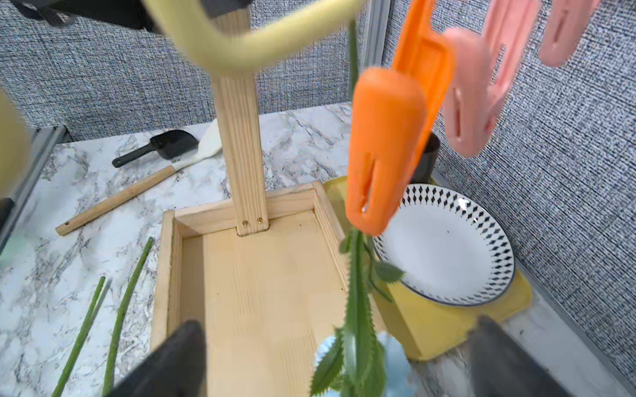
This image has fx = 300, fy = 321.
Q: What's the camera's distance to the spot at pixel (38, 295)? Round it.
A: Roughly 42 cm from the viewpoint.
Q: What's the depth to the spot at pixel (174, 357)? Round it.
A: 9 cm or so.
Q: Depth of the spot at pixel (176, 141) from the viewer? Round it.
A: Close to 62 cm.
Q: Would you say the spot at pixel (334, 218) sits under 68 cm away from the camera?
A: Yep.
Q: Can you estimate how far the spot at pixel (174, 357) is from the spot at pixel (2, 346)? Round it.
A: Roughly 45 cm in a straight line.
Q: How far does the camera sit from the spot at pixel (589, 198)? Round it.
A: Estimated at 35 cm.
